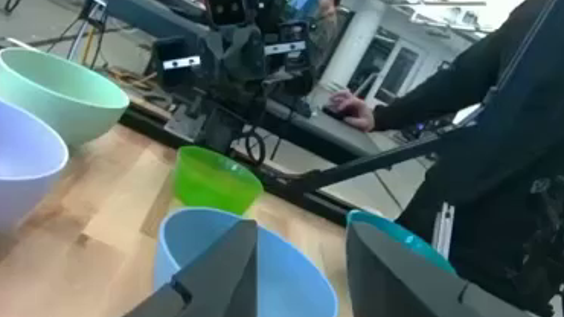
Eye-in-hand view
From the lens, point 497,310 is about 6.7 cm away.
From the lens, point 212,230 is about 39.8 cm away.
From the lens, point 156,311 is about 6.5 cm away.
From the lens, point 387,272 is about 8.1 cm away.
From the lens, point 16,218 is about 30.5 cm away.
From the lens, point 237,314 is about 7.4 cm away.
